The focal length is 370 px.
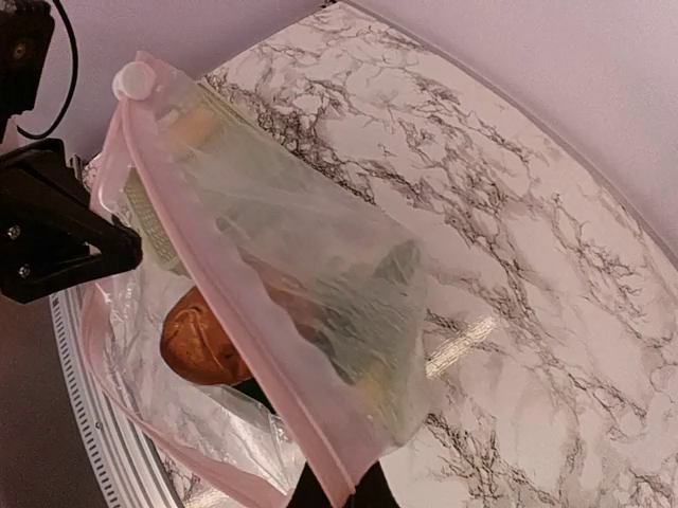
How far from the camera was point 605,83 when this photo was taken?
330mm

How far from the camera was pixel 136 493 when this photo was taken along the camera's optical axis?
1.225ft

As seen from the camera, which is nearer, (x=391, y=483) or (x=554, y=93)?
(x=391, y=483)

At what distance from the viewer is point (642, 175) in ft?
1.153

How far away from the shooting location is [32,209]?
11.2 centimetres

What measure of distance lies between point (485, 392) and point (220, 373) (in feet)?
1.097

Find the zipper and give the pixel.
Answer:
(213,287)

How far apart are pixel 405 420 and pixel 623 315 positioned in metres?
0.294

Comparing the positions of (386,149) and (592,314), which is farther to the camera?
(386,149)

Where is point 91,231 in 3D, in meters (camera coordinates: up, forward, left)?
(0.008, 0.123, 0.094)

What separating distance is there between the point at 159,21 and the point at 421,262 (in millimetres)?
691

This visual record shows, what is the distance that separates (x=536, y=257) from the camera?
1.295ft

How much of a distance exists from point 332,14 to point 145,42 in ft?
1.334

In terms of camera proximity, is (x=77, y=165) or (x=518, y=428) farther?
(x=77, y=165)

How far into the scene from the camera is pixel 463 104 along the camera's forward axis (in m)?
0.510

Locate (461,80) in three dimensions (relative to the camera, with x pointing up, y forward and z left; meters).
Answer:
(0.279, 0.530, -0.215)

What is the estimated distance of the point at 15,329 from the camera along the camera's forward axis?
540 mm

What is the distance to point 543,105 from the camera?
1.493ft
